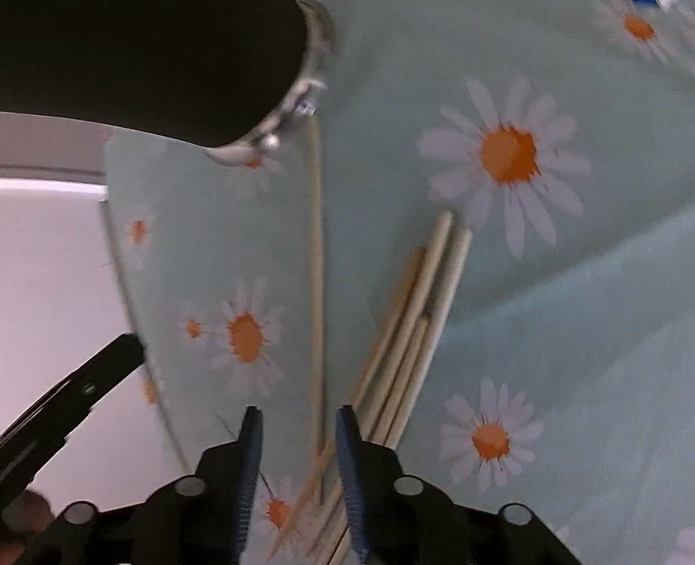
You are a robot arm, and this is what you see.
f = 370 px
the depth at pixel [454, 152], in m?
approx. 0.132 m

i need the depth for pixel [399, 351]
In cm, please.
approx. 14.1 cm

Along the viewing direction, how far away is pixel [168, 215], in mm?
approx. 242 mm

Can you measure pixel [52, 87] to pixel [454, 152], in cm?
approx. 15.9 cm

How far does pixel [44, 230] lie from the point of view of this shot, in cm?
approx. 113.6 cm

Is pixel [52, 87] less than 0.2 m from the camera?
yes

